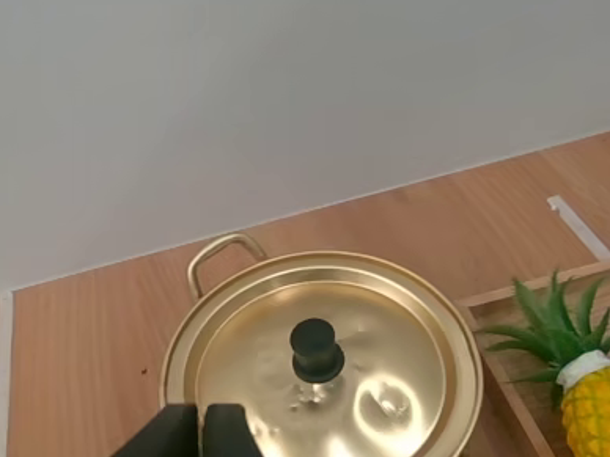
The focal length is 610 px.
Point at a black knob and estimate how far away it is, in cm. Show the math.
Position in the image: (318, 358)
Edge pixels: (312, 318), (321, 382)
Apparent span = √((321 − 312)² + (382 − 318)²) = 65 px
Actual span ≈ 3.4 cm
Distance = focal length × actual span ÷ apparent span = 610 × 3.4 ÷ 65 = 31.9 cm
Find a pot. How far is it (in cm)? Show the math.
Position in the image: (349, 363)
Edge pixels: (171, 347), (476, 423)
Apparent span = √((476 − 171)² + (423 − 347)²) = 314 px
Actual span ≈ 17.0 cm
Distance = focal length × actual span ÷ apparent span = 610 × 17.0 ÷ 314 = 33.0 cm
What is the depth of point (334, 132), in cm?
46.8
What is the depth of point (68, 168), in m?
0.43
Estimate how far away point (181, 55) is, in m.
0.39
